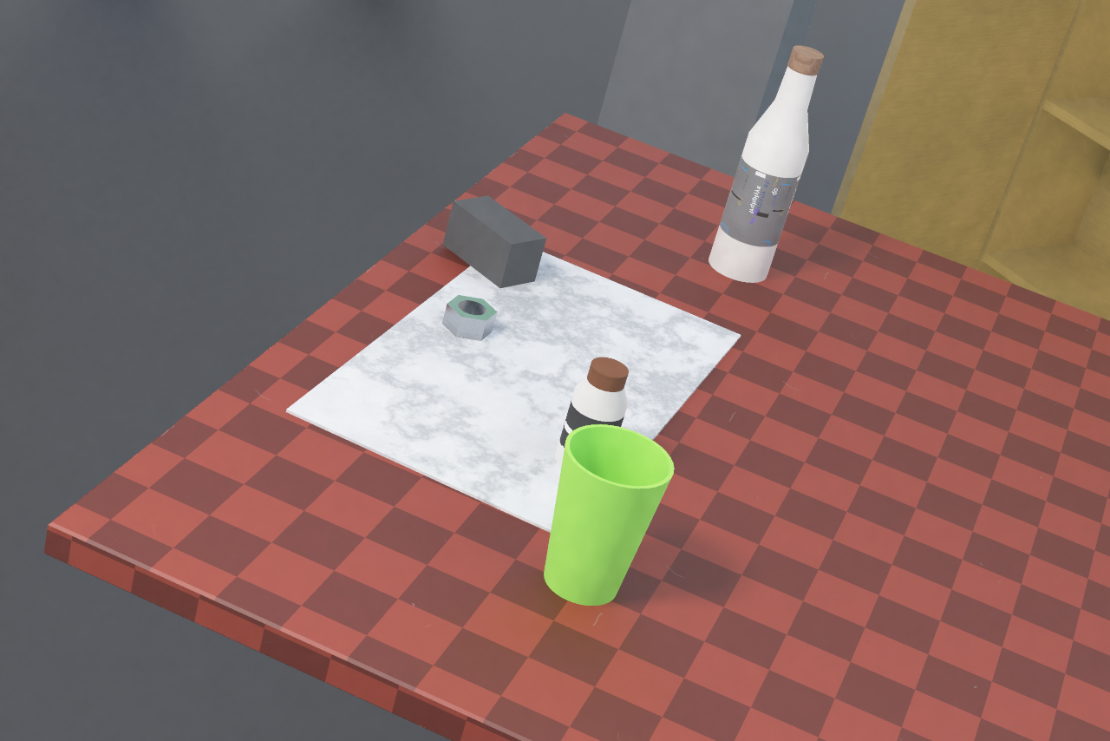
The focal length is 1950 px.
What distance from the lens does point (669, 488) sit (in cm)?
154.0

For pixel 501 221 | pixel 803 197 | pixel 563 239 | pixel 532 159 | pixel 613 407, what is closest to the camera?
pixel 613 407

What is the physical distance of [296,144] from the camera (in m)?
3.449

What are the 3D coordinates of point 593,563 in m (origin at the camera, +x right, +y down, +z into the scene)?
(0.027, 0.134, 1.354)

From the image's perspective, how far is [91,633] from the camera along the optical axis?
86.41 inches

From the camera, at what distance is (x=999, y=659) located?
144.7 centimetres

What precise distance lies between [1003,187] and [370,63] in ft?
5.478

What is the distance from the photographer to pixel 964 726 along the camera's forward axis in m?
1.364

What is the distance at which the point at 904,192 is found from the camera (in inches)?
93.77

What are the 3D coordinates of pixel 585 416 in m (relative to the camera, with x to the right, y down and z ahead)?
(0.024, 0.035, 1.495)

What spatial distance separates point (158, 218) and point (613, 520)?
6.261ft

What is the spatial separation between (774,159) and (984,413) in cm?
30.7

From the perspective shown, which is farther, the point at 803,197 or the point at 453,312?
the point at 803,197

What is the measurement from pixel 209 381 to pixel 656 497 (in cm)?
148.3

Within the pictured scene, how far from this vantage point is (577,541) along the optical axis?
1348mm

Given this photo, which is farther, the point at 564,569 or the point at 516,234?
the point at 516,234

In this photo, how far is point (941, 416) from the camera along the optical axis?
1.759 metres
